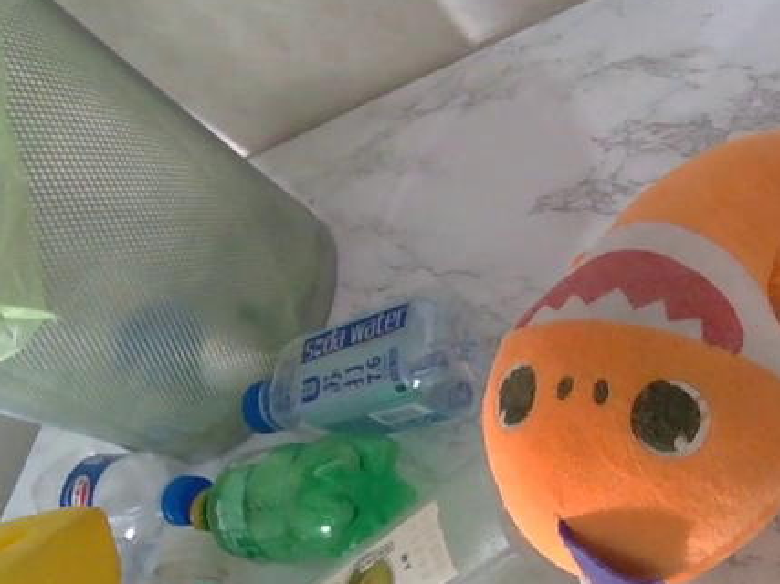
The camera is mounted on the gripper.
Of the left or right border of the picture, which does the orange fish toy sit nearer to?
right
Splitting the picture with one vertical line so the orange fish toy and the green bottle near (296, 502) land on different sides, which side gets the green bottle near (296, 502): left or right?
left
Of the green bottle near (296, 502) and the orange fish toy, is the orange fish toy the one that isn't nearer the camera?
no
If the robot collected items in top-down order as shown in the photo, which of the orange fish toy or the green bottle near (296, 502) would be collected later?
the green bottle
